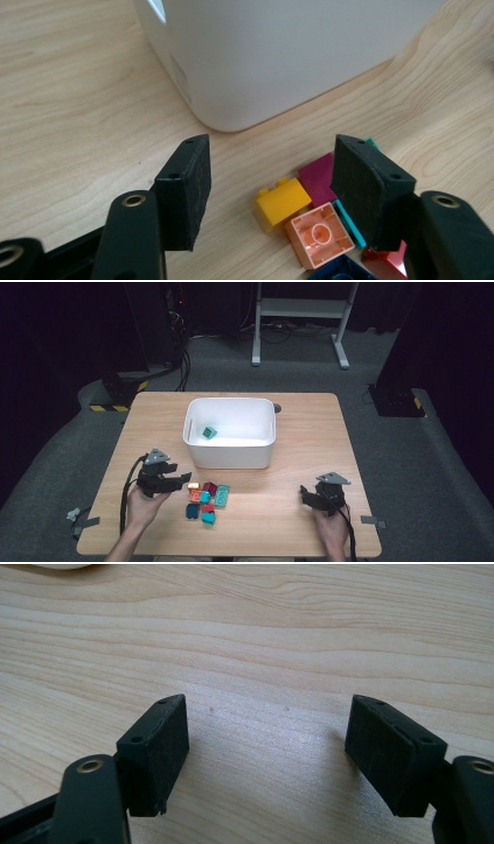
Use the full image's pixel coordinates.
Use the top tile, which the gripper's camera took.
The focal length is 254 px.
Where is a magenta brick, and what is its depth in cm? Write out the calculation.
Pixel: (317, 175)
Edges: (314, 161), (333, 200)
Apparent size = √((333 - 314)² + (200 - 161)²) = 43 px
Real size ≈ 3.0 cm
Distance from the camera = focal length × real size / apparent size = 254 × 3.0 / 43 = 17.7 cm
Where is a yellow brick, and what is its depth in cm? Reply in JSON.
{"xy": [282, 202], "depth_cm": 16.1}
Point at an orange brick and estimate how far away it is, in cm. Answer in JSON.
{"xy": [320, 231], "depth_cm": 16.9}
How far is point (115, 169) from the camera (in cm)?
19.1
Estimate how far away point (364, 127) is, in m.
0.23
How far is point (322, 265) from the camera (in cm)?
16.7
